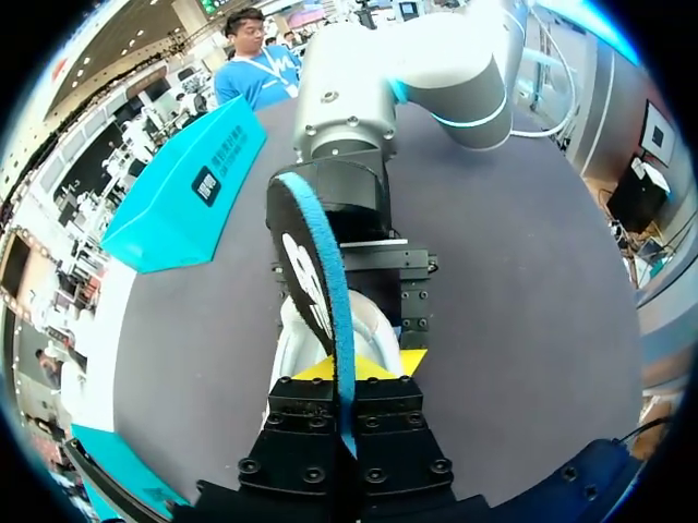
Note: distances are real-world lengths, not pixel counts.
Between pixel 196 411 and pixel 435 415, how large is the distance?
0.285 metres

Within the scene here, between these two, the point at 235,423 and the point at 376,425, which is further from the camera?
the point at 235,423

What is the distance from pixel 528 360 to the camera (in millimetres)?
157

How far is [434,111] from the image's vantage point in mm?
184

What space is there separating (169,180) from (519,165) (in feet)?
1.712

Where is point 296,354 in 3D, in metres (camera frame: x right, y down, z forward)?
(-0.033, 0.057, 0.139)

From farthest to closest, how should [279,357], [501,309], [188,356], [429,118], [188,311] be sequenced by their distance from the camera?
[429,118] → [188,311] → [188,356] → [501,309] → [279,357]

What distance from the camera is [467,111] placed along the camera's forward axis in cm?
16.1

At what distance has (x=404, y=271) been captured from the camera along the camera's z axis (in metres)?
0.155

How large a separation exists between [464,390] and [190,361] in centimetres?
33.4

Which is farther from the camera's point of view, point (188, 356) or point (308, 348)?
point (188, 356)

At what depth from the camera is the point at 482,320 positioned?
0.624ft

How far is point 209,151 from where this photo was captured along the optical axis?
30.8 cm

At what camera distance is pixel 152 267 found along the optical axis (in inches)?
13.89

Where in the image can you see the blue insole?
(315, 272)

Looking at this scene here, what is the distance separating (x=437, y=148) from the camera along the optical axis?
315mm

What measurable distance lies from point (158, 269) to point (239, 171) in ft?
0.869

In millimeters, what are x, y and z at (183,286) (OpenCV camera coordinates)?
(-276, 32, 319)
